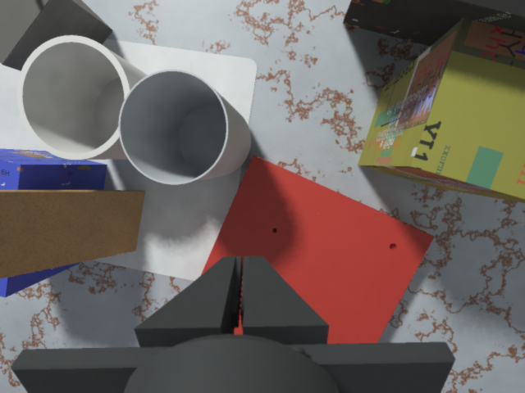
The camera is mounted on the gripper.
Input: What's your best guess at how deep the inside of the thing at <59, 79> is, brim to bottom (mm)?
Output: 76 mm
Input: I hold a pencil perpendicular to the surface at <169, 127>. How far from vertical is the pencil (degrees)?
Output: 89°
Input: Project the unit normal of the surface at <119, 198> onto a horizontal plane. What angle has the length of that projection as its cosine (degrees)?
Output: 22°
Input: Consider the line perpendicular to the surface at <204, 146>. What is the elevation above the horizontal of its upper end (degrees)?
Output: 90°
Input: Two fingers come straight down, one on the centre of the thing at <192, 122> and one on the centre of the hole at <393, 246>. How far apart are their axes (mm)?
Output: 180 mm
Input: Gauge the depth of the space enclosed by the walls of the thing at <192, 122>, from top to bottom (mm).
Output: 98 mm
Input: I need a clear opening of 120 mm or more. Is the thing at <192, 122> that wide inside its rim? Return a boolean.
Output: false
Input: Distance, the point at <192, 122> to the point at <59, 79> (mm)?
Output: 104 mm
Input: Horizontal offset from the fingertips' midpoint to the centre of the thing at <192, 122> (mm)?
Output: 82 mm
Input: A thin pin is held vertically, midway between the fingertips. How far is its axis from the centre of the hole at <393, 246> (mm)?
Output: 107 mm
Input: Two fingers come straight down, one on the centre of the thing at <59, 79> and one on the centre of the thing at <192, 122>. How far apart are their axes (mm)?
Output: 79 mm
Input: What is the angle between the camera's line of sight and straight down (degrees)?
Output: 8°
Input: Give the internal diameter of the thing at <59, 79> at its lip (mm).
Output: 73 mm
